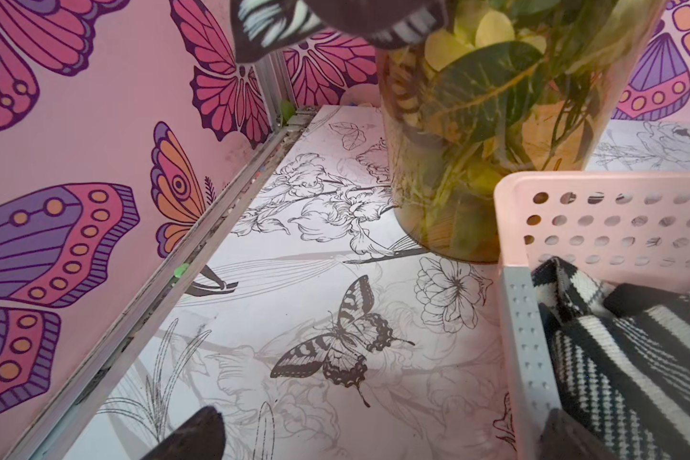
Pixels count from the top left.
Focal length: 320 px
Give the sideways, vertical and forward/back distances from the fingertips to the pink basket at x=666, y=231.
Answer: 17 cm right, 1 cm up, 11 cm forward.
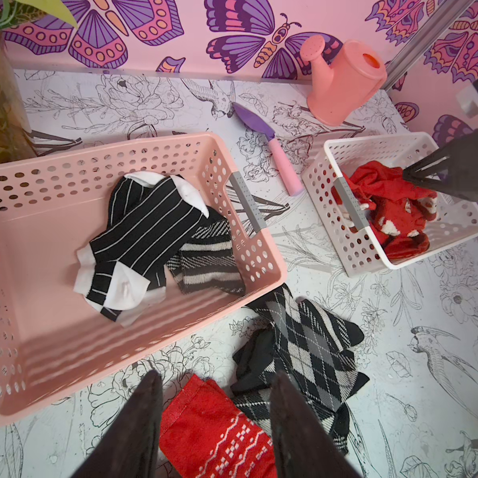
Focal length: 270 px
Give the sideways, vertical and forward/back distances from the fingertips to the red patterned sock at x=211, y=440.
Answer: 1 cm left, 21 cm down, 9 cm forward.
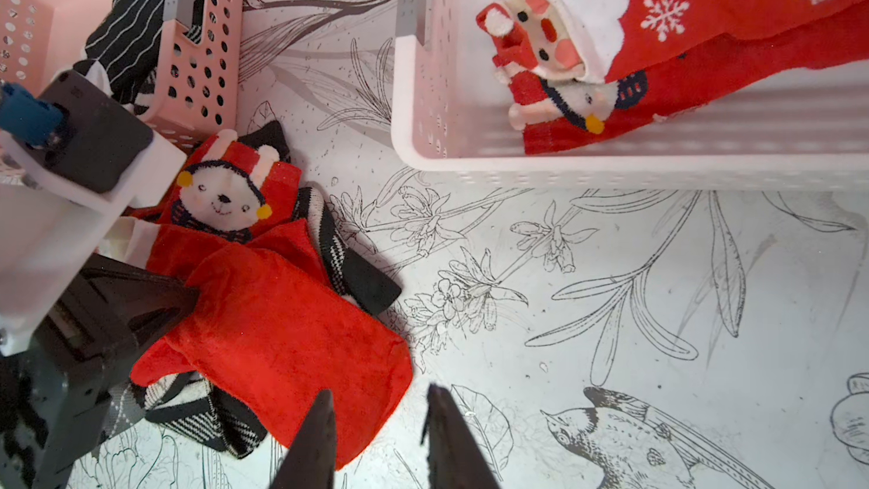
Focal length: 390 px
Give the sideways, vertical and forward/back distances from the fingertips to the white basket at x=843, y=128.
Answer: 23 cm right, 3 cm up, 12 cm forward.
